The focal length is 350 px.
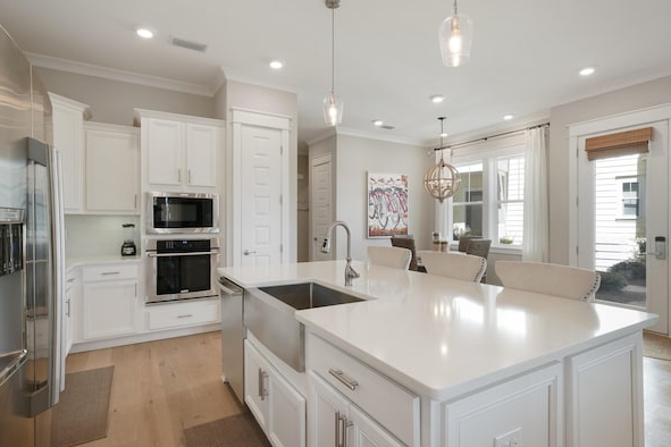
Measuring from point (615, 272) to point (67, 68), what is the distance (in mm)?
6604

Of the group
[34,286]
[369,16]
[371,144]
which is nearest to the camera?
[34,286]

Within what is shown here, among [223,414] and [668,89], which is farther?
[668,89]

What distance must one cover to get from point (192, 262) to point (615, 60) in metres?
4.80

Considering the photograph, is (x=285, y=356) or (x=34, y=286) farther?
(x=285, y=356)

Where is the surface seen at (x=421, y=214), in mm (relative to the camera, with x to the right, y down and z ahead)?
(1734, -176, 6959)

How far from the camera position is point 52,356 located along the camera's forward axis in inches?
47.2

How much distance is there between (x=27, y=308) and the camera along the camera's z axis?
1070mm

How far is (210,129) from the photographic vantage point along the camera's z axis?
374 centimetres

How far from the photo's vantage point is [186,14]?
2.71m

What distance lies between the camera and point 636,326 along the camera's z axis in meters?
1.23

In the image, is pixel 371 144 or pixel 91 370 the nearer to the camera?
pixel 91 370

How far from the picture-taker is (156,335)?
3594 millimetres

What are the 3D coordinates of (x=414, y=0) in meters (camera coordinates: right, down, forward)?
(0.58, -1.64, 2.52)

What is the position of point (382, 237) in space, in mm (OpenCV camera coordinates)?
(866, 261, 6454)

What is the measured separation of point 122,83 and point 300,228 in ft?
13.9

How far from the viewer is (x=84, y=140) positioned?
335 cm

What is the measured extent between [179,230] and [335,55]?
2.36 meters

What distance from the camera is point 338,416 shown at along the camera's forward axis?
114cm

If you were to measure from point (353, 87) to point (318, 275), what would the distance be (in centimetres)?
283

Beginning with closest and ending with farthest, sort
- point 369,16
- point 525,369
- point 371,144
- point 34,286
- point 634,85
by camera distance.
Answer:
point 525,369 → point 34,286 → point 369,16 → point 634,85 → point 371,144

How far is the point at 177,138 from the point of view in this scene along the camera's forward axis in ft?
11.8

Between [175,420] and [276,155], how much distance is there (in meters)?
2.79
